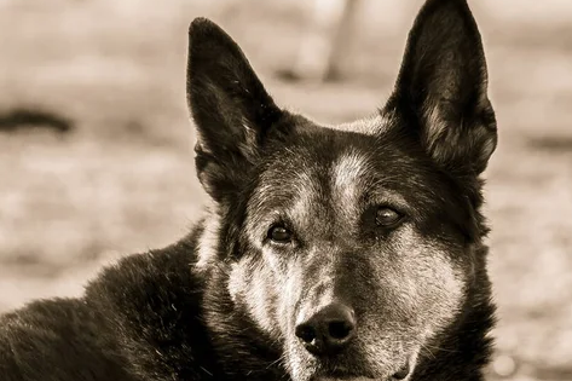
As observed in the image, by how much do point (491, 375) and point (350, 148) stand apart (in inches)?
137

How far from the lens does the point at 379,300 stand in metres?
4.64

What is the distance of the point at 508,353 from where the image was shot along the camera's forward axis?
8.67m

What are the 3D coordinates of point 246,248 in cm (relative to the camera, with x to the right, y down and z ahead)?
(-18, 26, 503)

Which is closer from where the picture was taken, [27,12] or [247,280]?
[247,280]

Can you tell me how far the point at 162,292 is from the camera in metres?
4.96

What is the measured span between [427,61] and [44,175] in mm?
10237

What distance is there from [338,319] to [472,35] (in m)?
1.49

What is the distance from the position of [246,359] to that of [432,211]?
41.0 inches

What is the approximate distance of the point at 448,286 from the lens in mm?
4906

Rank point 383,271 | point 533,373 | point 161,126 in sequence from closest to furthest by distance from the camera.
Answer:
point 383,271
point 533,373
point 161,126

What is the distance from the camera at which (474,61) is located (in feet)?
16.6

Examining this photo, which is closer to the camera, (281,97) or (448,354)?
(448,354)

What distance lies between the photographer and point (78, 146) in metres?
16.5

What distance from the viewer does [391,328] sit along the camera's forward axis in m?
4.63

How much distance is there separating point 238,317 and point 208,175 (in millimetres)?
715

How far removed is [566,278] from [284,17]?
19.3 metres

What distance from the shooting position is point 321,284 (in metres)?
4.58

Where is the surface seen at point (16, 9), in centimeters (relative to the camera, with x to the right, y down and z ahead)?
(-704, -474, 2928)

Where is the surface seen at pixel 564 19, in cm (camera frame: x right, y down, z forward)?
(807, -495, 3283)

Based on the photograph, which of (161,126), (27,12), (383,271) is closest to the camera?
(383,271)

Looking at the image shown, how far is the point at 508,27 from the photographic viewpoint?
104 ft

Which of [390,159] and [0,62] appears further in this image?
[0,62]
